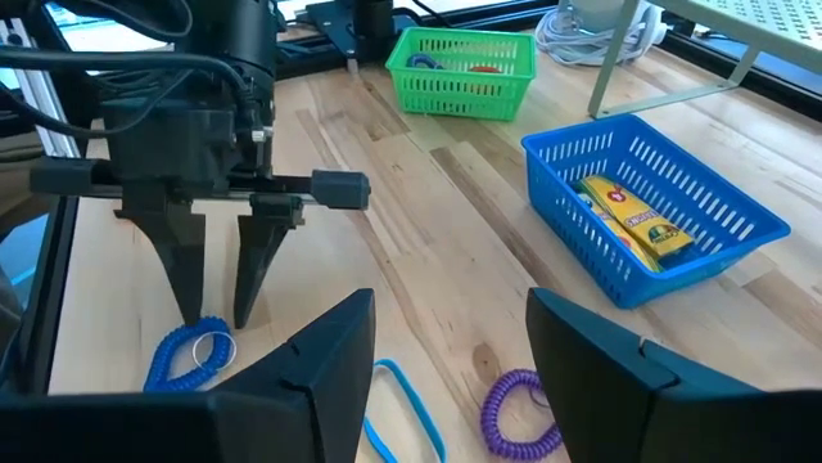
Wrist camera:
If the arm swaps the places of the blue coil at 198,377 and the purple coil at 515,374, which way does the blue coil at 198,377 travel in the image, right or left?
right
Listing the purple coil at 515,374 and the blue coil at 198,377 by position from left to right, someone accidentally reversed the order. Which ended up first, the blue coil at 198,377 or the purple coil at 515,374?
the purple coil
Would the centre of the photo get closer to the blue basket at 612,147 if the blue basket at 612,147 were nudged slightly leftward?
yes
Is the horizontal gap from the blue basket at 612,147 to the right edge bigger than half the image width?
no
